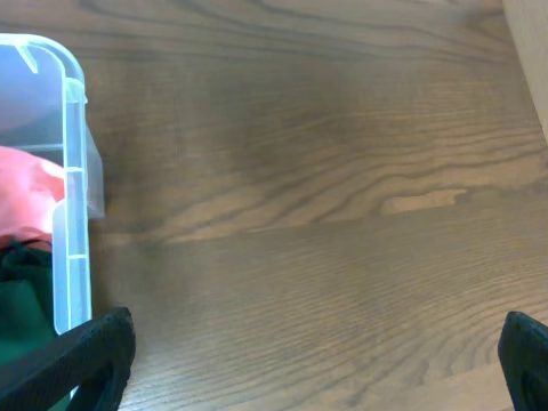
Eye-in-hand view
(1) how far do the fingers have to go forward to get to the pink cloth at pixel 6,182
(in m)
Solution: 0.198 m.
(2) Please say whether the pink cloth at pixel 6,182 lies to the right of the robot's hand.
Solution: No.
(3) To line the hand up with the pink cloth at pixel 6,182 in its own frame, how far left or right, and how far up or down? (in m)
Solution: 0.247 m to the left and 0.034 m down.
